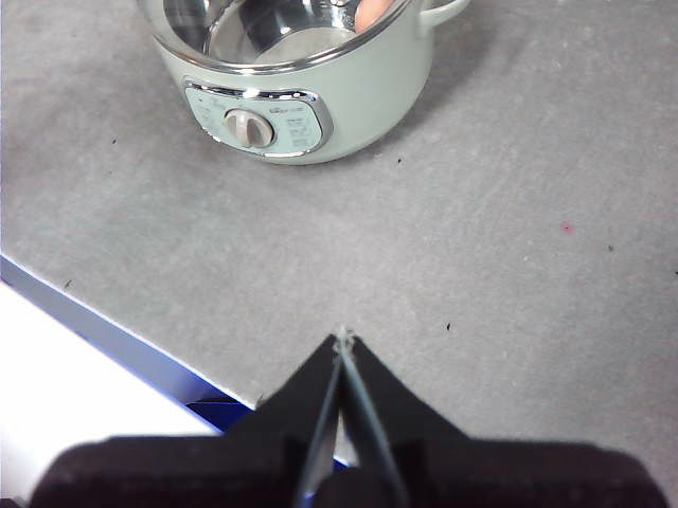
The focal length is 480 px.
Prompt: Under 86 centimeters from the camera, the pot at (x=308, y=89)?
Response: Yes.

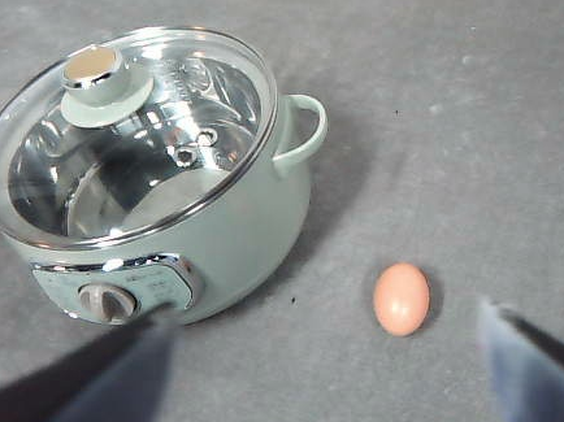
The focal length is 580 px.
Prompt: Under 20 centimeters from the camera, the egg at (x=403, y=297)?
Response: No.

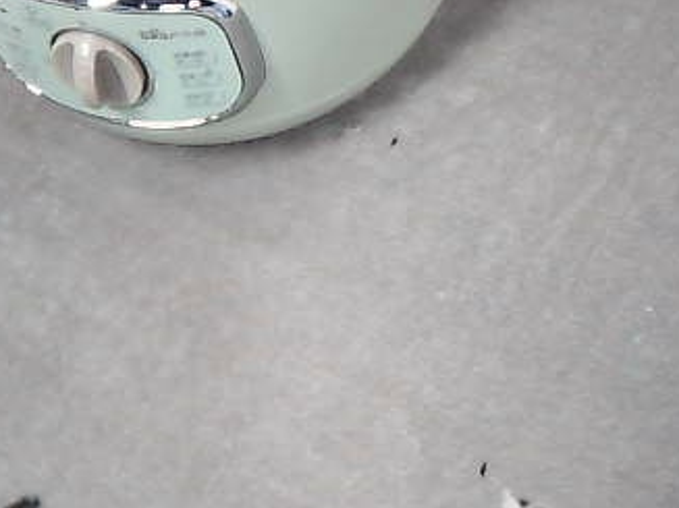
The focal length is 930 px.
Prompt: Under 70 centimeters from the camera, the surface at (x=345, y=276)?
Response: Yes.

